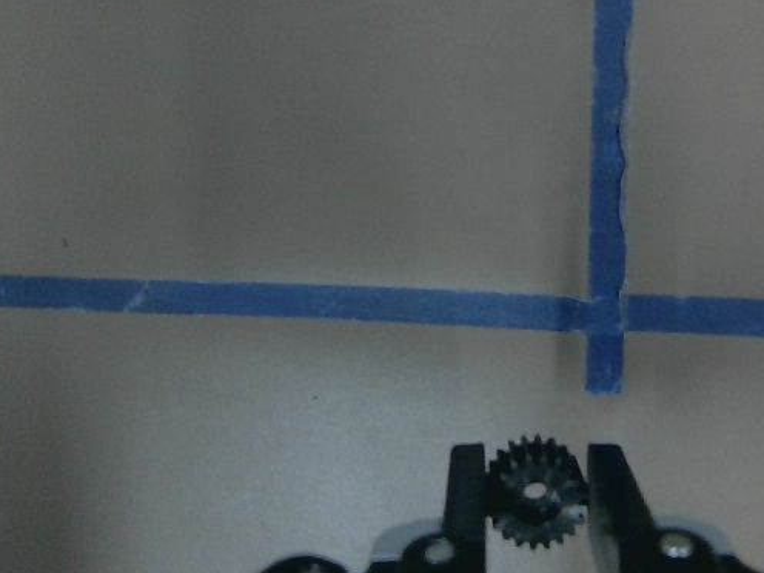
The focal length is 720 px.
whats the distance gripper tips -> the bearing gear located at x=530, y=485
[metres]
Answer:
Roughly 0.004 m
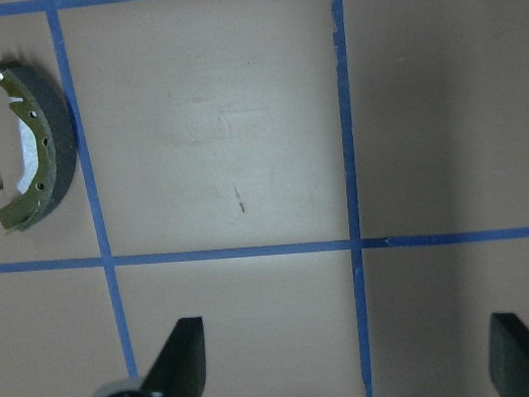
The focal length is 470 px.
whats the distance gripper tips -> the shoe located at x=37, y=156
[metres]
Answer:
Roughly 0.359 m
